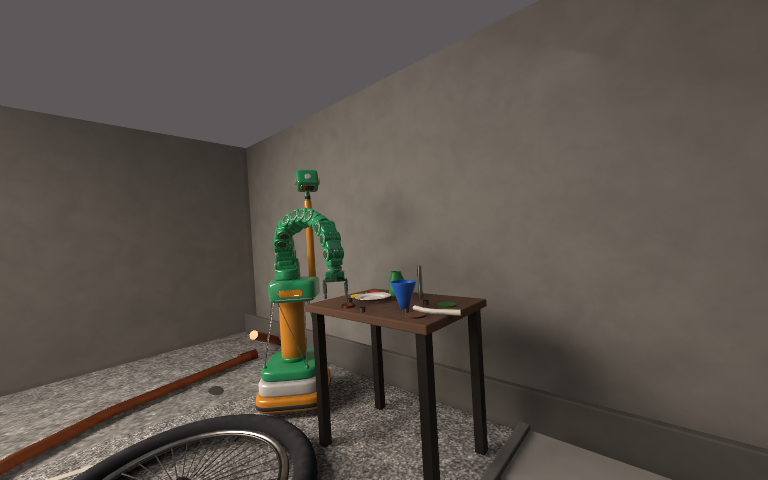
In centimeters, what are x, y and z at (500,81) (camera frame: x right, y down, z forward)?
(71.4, -97.2, 192.0)

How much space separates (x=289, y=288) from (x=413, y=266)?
3.059ft

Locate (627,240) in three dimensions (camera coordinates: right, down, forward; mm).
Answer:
(1203, 2, 1548)

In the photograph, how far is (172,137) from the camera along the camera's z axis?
3.527 metres

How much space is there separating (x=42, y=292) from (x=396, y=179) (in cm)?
324.6

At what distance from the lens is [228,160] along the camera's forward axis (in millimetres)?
3977

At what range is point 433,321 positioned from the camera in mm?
1240

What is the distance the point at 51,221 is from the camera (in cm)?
280.4

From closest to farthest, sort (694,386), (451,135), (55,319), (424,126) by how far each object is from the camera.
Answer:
(694,386) → (451,135) → (424,126) → (55,319)

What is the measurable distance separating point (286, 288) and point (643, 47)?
90.45 inches

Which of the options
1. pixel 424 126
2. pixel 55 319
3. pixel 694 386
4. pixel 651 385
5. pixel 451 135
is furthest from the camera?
pixel 55 319

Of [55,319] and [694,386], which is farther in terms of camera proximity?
[55,319]

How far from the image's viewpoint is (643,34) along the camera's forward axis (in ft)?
4.831

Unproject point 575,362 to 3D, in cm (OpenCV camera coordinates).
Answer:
(105.3, 67.4, 172.3)

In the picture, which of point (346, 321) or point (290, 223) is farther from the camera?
point (346, 321)

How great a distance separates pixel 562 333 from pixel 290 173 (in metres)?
2.961

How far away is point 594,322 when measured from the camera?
1.655 m

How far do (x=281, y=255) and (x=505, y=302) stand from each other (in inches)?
57.98

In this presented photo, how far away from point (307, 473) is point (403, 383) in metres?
1.025

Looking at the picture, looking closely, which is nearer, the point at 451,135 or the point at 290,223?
the point at 290,223

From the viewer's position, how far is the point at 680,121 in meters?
1.404

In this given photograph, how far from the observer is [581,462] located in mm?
1279

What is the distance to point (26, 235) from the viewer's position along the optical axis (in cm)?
269.1
